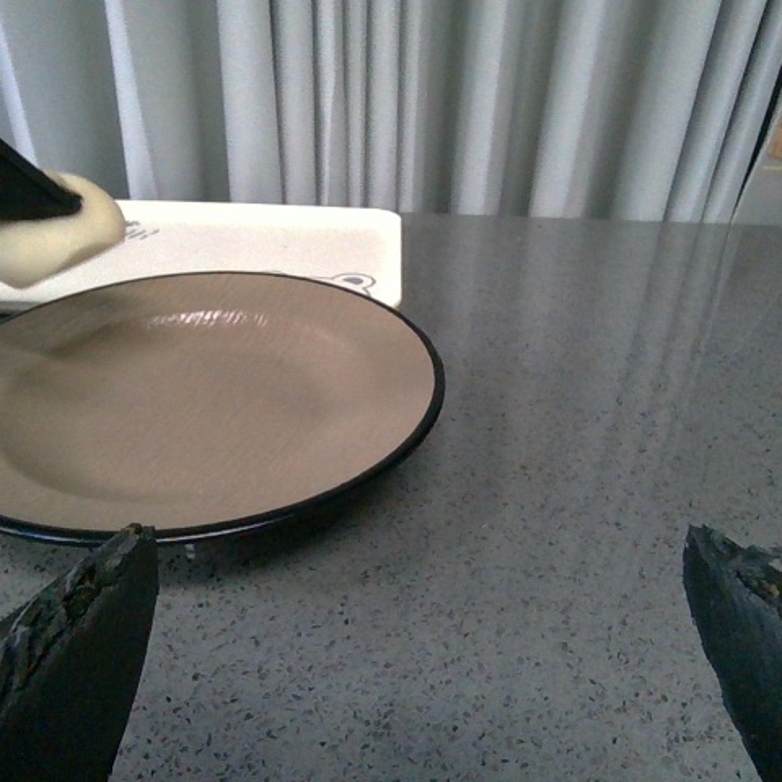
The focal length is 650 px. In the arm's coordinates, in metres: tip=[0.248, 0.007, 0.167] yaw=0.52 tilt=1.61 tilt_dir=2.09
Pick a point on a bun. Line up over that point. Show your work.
Bun: pixel (44, 230)
Where the gripper would land: below the picture
Error right in the picture: about -0.147 m
Error up in the picture: about 0.213 m
Picture right, in the arm's axes = (cos(yaw), sin(yaw)) = (cos(0.52), sin(0.52)) = (0.868, 0.497)
Picture up, in the arm's axes = (-sin(yaw), cos(yaw)) = (-0.497, 0.868)
Move = error right * picture right + error up * picture up = -0.147 * (0.868, 0.497) + 0.213 * (-0.497, 0.868) = (-0.233, 0.112) m
New position = tip + move = (0.248, 0.007) + (-0.233, 0.112) = (0.015, 0.119) m
Length of the move = sqrt((-0.233)^2 + 0.112^2) = 0.259 m
Lined up already (within 0.02 m)? 0.259 >= 0.02, so no
